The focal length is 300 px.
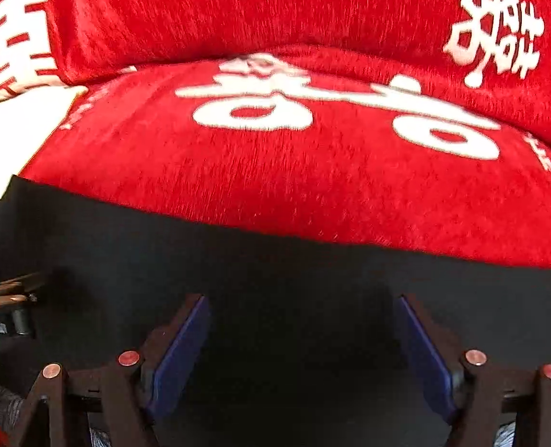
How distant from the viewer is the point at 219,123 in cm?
26.0

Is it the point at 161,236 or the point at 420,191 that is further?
the point at 420,191

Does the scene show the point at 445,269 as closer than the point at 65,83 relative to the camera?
Yes

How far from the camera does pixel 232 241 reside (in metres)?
0.17

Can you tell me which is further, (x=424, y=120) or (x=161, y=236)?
(x=424, y=120)

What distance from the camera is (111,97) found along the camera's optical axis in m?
0.33

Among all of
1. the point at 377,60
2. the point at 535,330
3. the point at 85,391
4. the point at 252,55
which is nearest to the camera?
the point at 85,391

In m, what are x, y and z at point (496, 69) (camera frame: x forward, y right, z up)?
(0.290, 0.310, 0.224)

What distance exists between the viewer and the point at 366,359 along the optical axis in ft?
0.42

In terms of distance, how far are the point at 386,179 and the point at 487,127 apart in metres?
0.19

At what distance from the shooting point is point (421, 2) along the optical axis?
249mm

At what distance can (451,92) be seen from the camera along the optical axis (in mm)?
291

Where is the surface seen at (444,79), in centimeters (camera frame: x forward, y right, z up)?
(30.4, 21.5, 18.9)

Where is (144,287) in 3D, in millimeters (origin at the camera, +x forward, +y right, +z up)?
(148, -73, -35)

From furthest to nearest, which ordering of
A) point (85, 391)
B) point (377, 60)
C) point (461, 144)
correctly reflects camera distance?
1. point (377, 60)
2. point (461, 144)
3. point (85, 391)

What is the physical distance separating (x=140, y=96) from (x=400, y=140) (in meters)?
0.30

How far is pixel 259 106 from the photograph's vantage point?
0.28 metres

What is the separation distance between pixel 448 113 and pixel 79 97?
51.1 centimetres

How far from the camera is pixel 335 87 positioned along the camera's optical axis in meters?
0.30

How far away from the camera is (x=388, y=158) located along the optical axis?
0.737ft

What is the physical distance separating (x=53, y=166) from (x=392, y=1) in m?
0.42

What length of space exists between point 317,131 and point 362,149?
4.3cm

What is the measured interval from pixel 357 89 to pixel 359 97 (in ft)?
0.07
